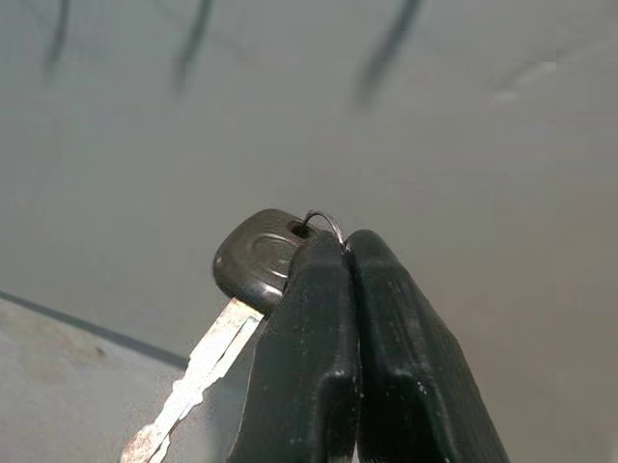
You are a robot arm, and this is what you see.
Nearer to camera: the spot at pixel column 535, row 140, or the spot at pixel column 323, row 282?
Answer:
spot at pixel column 323, row 282
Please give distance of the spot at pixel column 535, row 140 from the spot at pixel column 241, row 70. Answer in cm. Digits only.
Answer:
8.8
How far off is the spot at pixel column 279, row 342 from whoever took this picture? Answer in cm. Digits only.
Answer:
6.1
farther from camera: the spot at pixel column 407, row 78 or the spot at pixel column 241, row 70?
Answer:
spot at pixel column 241, row 70
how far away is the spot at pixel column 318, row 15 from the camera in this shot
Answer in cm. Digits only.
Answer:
11.3
